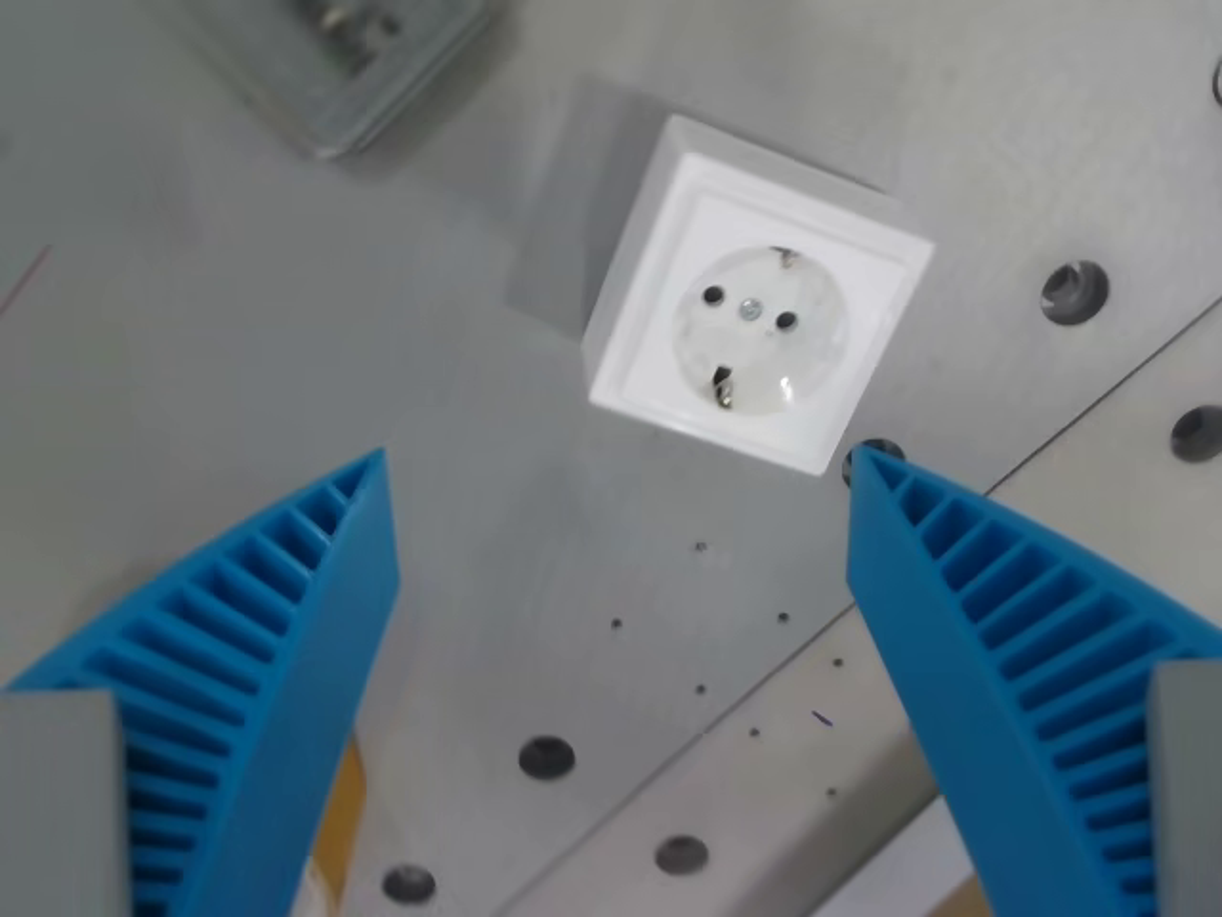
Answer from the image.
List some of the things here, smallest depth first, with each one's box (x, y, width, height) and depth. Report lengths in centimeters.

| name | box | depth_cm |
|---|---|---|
| gray transparent plastic box | [162, 0, 331, 159] | 26.7 |
| white power socket | [582, 117, 352, 357] | 27.6 |
| yellow object | [313, 739, 54, 163] | 34.5 |

